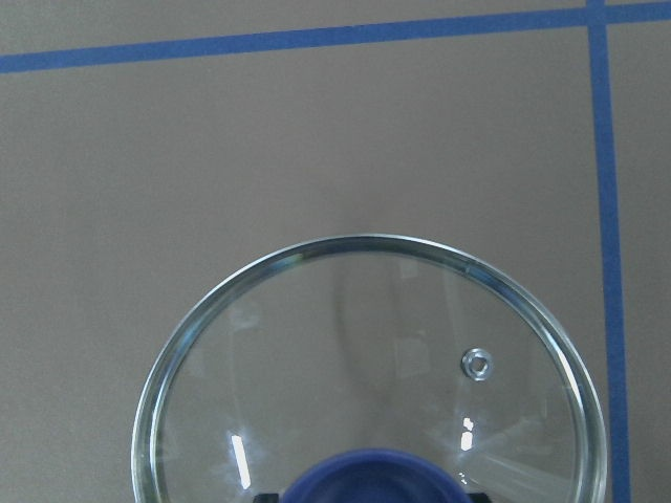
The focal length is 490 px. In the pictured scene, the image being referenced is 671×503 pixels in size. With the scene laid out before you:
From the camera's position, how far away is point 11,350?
0.28m

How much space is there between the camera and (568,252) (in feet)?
0.88

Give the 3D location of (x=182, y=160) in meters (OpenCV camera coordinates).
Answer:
(-0.086, -0.052, 0.274)

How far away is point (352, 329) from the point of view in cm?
25.9

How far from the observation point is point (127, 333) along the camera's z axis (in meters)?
0.28

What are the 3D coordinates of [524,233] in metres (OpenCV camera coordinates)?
(0.104, -0.011, 0.269)

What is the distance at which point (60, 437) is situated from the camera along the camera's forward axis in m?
0.28

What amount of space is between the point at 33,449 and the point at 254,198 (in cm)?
19.9

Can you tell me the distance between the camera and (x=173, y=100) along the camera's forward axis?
27.3 centimetres

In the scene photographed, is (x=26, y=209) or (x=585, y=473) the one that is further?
(x=26, y=209)

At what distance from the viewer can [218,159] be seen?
27.3 centimetres

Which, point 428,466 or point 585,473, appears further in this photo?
point 585,473

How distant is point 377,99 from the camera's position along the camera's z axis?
10.57 inches

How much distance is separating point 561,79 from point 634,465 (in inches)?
8.61

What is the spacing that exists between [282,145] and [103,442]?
0.20 m

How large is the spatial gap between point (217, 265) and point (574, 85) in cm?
22.0

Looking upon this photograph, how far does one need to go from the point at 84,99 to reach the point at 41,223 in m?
0.07

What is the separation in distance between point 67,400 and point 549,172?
0.999 ft

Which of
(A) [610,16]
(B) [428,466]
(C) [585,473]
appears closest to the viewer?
(B) [428,466]

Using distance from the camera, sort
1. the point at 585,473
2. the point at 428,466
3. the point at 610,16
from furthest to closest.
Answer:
the point at 610,16 → the point at 585,473 → the point at 428,466

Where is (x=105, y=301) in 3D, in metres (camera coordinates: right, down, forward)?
(-0.132, 0.027, 0.280)

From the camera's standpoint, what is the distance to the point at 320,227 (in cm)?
27.3
